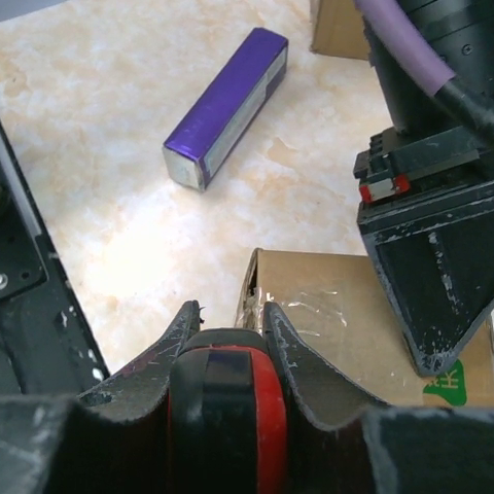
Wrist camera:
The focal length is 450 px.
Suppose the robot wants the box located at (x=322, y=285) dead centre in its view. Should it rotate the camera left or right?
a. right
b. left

a.

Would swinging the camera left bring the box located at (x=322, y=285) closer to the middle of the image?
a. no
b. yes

a.

